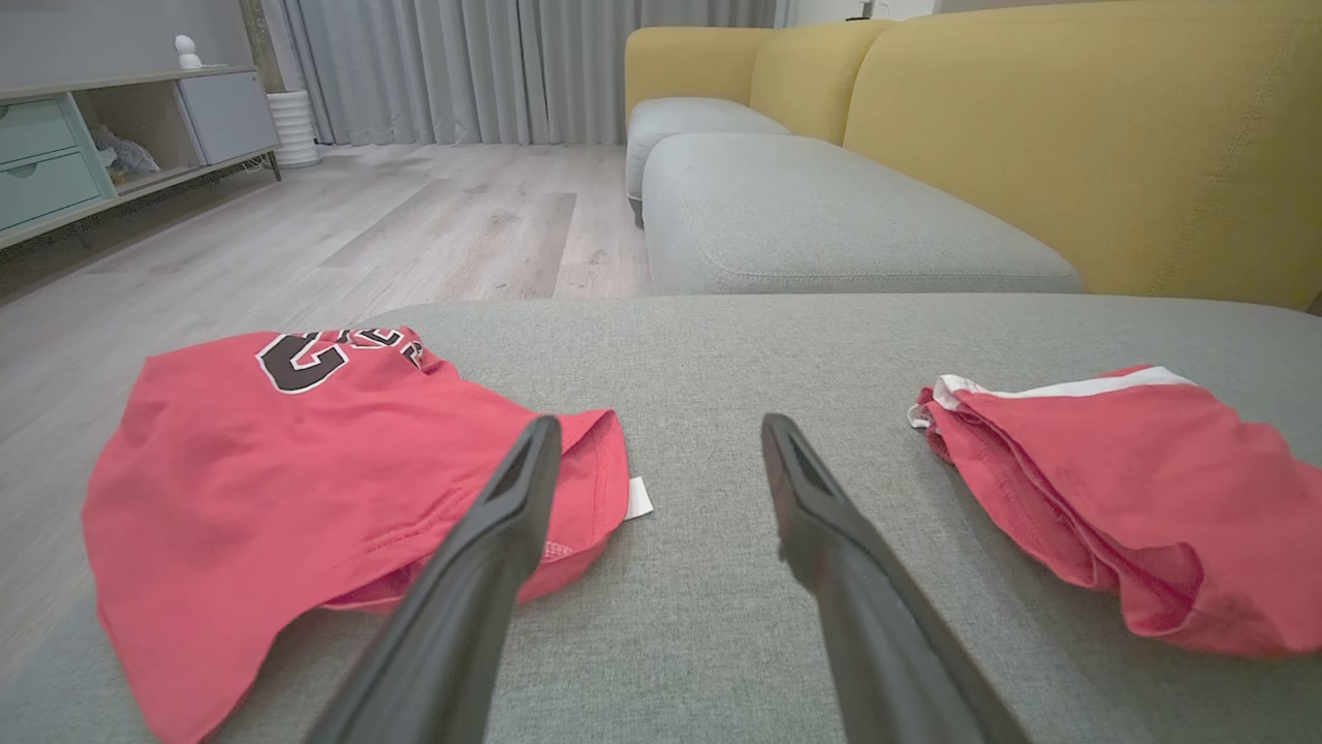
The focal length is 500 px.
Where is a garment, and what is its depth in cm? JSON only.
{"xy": [305, 453], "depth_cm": 23.6}
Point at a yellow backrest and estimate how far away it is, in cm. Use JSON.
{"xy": [1112, 120], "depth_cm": 69.1}
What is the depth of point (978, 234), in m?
0.735
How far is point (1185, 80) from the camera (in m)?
0.594
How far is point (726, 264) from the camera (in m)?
0.672
